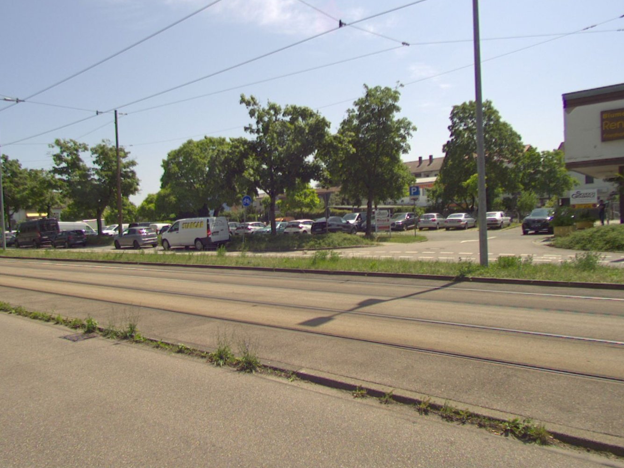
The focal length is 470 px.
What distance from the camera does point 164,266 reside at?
16.6 metres

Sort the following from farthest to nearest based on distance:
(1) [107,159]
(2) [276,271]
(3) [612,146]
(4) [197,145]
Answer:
(4) [197,145], (1) [107,159], (3) [612,146], (2) [276,271]

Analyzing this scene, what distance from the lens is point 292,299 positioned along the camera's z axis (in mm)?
9120

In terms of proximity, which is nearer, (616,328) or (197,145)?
(616,328)

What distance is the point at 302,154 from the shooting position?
26.6 m

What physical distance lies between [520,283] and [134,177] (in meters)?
34.6

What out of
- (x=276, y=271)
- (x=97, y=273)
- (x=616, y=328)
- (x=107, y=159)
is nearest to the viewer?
(x=616, y=328)

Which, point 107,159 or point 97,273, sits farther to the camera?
point 107,159

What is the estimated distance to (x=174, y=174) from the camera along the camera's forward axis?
6392cm

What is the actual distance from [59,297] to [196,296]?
3629 mm

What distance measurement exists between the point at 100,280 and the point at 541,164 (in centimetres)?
6837

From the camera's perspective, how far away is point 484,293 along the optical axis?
365 inches

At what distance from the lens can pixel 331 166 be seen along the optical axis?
1220 inches

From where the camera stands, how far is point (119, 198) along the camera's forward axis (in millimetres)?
37138

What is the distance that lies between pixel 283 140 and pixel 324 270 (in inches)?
677

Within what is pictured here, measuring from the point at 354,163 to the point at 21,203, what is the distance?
35367mm

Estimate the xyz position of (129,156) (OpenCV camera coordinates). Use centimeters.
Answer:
(-1727, -711, 4241)

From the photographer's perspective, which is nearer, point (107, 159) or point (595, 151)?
point (595, 151)

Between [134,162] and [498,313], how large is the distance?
1425 inches

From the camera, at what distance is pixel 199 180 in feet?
202

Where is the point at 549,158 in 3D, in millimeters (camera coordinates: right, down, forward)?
(31906, -10018, 67847)

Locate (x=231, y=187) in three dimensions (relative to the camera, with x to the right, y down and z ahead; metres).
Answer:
(-5.30, -2.93, 29.99)

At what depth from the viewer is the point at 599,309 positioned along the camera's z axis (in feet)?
24.8
